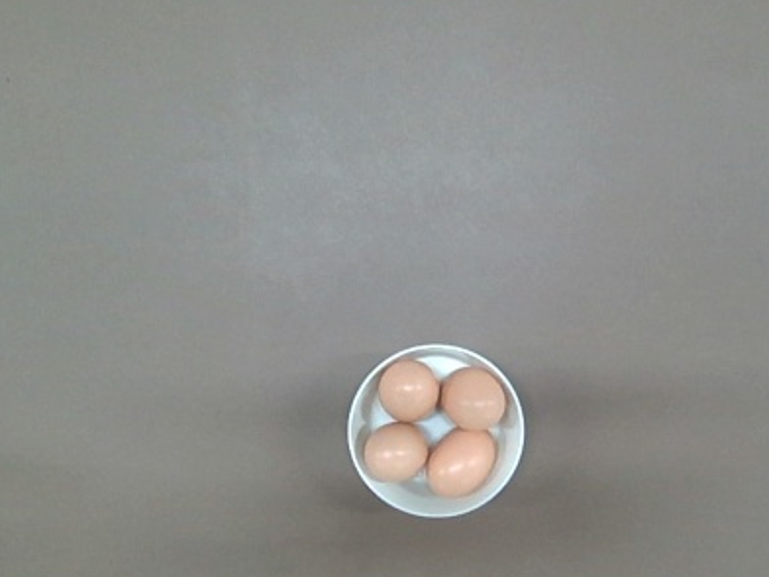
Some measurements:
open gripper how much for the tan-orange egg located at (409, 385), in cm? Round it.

4

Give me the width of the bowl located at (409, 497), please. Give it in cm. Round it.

12

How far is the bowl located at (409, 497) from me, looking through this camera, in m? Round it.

0.53

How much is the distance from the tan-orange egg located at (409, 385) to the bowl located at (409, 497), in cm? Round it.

8

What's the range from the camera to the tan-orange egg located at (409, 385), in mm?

508

